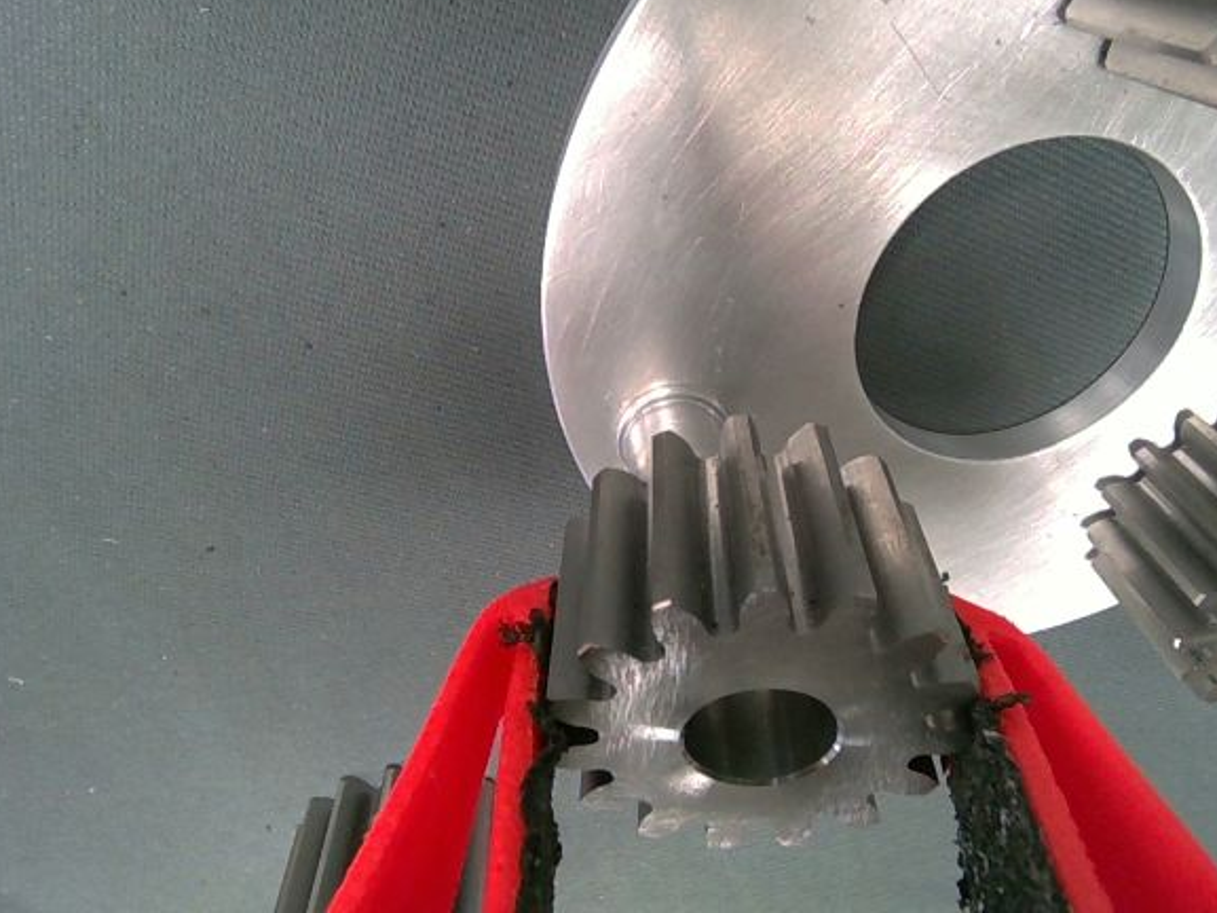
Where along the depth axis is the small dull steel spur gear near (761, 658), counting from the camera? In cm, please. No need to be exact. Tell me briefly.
The depth of the small dull steel spur gear near (761, 658) is 7 cm.
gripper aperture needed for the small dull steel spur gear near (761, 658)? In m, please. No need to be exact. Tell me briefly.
Edge to edge, the small dull steel spur gear near (761, 658) spans 0.04 m.
